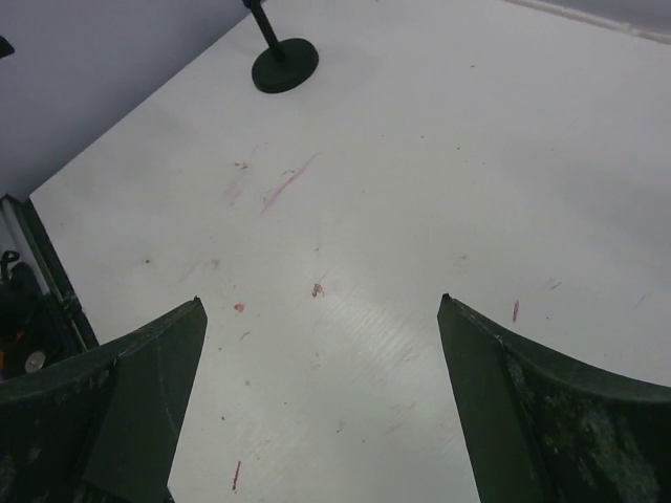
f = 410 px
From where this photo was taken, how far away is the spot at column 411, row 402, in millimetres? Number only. 359
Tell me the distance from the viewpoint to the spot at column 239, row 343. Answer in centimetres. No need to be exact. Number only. 44
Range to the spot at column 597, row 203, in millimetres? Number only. 393
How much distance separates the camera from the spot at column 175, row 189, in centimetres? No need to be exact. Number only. 59
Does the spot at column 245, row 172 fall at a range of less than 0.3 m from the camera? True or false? False.
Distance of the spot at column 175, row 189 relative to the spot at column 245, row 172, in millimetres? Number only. 113
